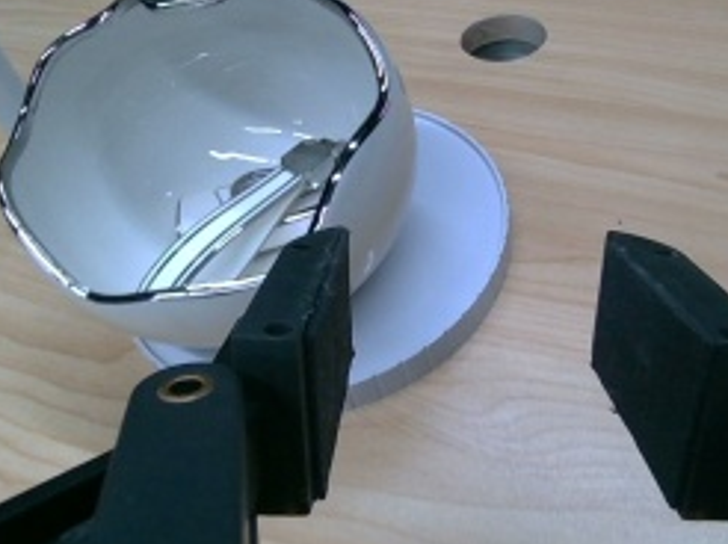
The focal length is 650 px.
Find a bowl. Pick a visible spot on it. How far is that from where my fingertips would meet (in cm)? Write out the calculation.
Where the fingertips would meet: pixel (473, 297), depth ≈ 11.2 cm
Bowl: pixel (229, 72), depth ≈ 26.0 cm
Forward = object depth - fingertip depth = 26.0 - 11.2 = 14.8 cm
Right of the fingertips ≈ -8.7 cm
Down from the fingertips ≈ -8.2 cm
Total distance = √(forward² + right² + down²) = √(14.8² + (-8.7)² + (-8.2)²) = 19.0 cm
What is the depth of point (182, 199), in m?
0.26
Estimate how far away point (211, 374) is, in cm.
7.2
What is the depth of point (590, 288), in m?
0.25
